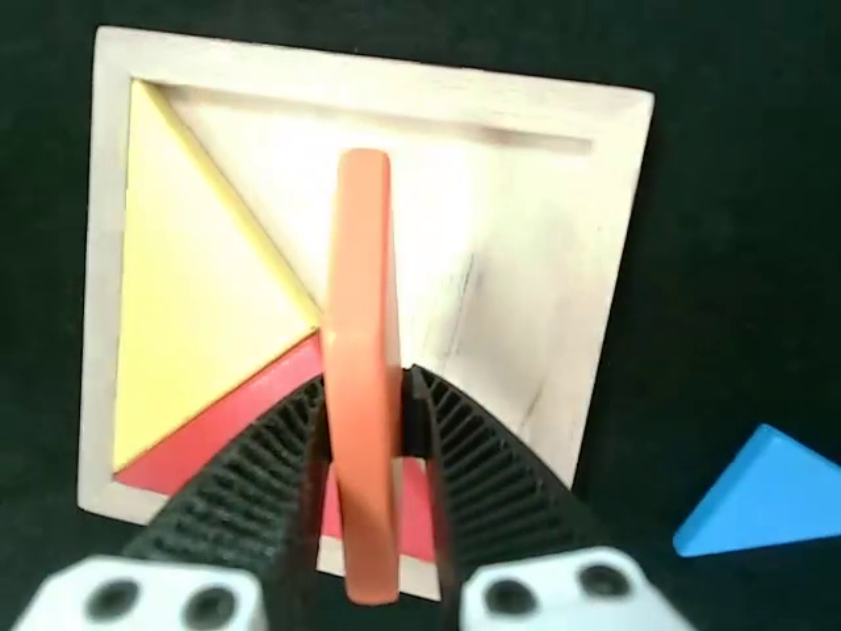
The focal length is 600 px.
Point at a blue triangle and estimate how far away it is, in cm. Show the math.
Pixel: (769, 493)
Endpoints: (748, 440), (762, 546)
Size in the image = √((762 - 748)² + (546 - 440)²) = 107 px
Physical size ≈ 2.4 cm
Depth = focal length × physical size / size in the image = 600 × 2.4 / 107 = 13.5 cm
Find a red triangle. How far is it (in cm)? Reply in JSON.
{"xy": [213, 430], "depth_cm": 15.4}
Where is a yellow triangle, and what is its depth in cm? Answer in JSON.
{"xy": [199, 317], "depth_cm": 14.8}
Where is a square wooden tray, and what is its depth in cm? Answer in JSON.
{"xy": [369, 78], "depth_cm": 13.3}
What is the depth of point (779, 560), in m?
0.138
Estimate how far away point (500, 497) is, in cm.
9.2
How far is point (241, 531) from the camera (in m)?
0.085
